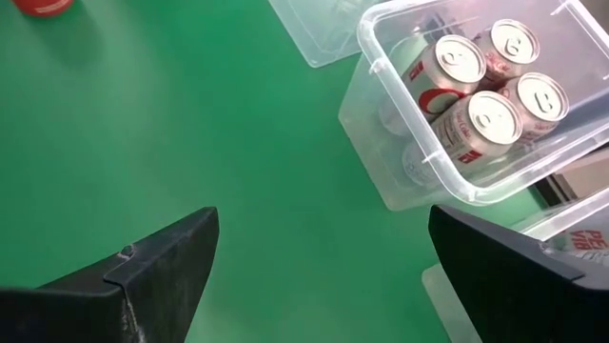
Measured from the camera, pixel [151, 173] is 33 centimetres away.
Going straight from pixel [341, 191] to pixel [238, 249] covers 13 centimetres.
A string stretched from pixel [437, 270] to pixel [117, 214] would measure 35 centimetres.
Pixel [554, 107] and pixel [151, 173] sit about 41 centimetres from each other.
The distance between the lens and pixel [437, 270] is 35 centimetres.
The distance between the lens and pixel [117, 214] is 31 centimetres.
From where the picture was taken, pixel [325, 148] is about 37 centimetres away.
